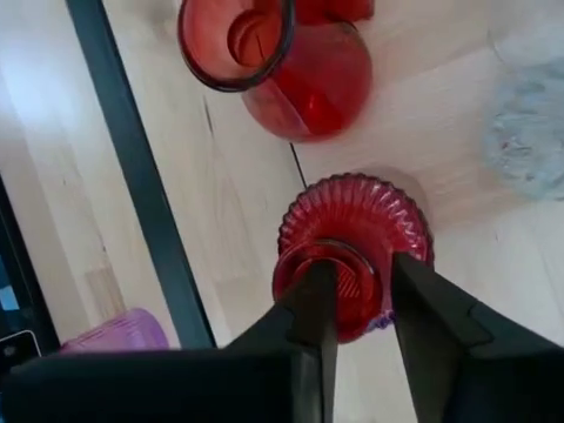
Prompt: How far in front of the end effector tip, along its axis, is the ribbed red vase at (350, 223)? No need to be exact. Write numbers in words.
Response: Two centimetres.

